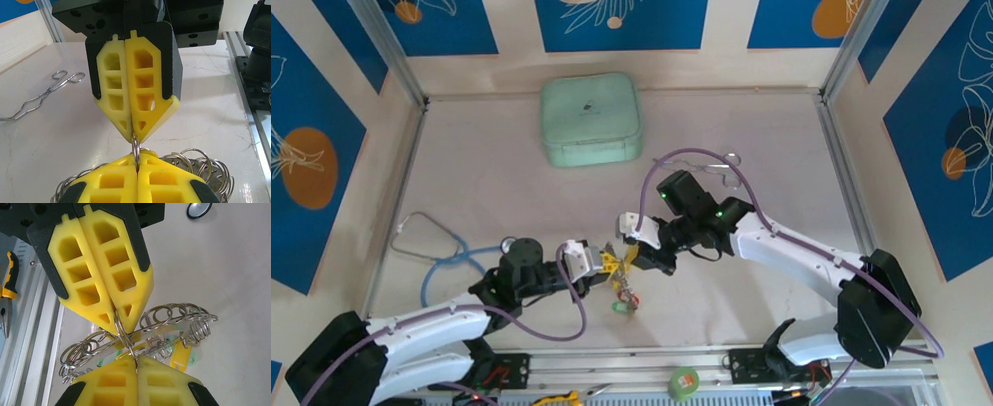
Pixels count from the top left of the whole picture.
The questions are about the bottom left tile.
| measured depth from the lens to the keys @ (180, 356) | 0.206 m |
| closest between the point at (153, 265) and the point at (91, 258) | the point at (91, 258) |
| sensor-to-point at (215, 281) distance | 0.254 m |
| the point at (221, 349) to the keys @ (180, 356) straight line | 0.060 m |
